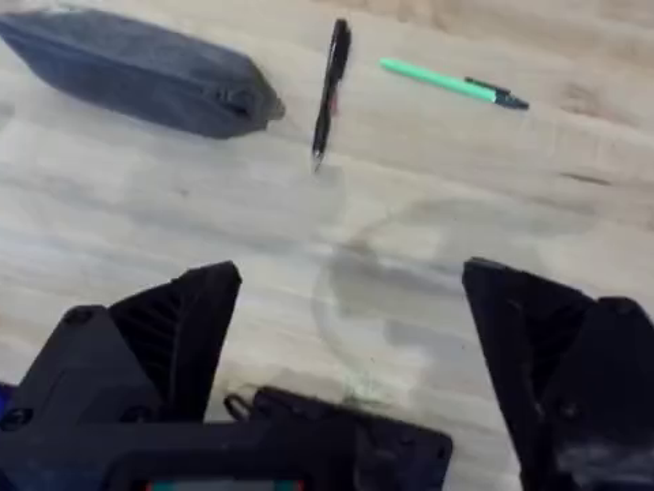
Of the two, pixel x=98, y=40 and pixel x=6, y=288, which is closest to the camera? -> pixel x=98, y=40
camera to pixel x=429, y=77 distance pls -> 46.4 cm
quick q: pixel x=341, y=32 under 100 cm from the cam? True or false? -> true
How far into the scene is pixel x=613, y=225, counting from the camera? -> 46.3 cm
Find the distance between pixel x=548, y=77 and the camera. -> 45.9 cm
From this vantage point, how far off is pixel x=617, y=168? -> 45.9 cm
